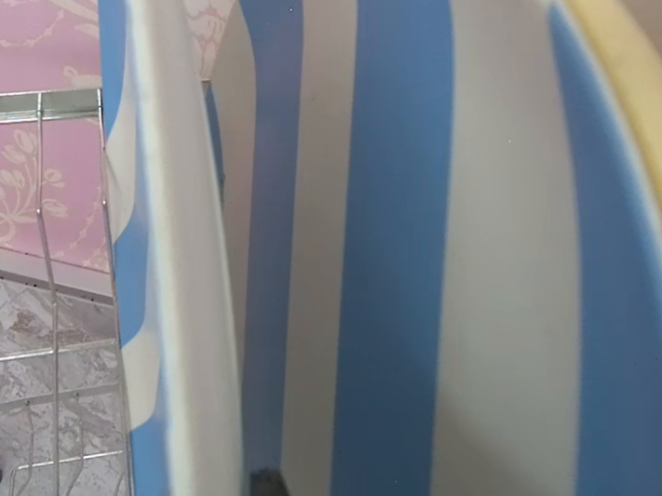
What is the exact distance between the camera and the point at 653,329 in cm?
7.2

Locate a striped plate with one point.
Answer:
(167, 186)

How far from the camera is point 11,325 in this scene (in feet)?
1.702

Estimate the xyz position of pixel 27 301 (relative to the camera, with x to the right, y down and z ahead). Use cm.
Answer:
(-27.2, 4.4, 53.4)

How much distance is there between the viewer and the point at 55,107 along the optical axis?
0.233 metres

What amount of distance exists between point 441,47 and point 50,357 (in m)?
0.501

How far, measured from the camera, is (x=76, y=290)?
21.75 inches

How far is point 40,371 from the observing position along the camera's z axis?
505 mm

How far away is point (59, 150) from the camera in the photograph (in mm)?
458

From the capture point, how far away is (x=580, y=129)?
0.077m

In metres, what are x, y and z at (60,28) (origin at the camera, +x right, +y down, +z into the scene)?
(-0.176, -0.134, 0.371)

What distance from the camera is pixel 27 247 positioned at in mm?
564
